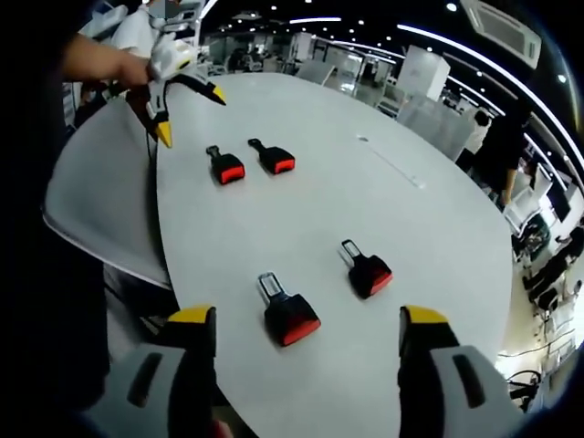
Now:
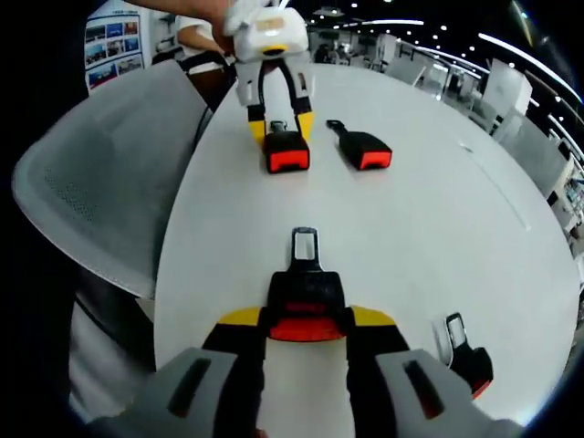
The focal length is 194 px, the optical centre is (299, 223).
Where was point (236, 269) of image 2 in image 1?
[218, 243]
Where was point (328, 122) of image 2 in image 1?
[249, 141]
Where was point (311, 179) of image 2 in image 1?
[247, 184]
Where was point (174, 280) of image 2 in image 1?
[180, 261]
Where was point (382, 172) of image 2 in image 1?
[291, 172]
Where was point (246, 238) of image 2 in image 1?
[218, 226]
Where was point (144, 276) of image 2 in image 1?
[156, 268]
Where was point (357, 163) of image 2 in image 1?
[272, 170]
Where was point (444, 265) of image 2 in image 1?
[337, 219]
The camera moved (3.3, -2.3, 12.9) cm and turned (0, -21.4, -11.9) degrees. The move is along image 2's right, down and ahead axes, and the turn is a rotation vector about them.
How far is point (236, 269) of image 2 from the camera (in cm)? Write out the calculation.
Match in image 1: (218, 243)
Lens distortion: too large to triangulate
Estimated depth: about 14.9 cm
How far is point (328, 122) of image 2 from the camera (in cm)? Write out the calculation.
Match in image 1: (249, 141)
Lens distortion: too large to triangulate
Estimated depth: about 30.9 cm
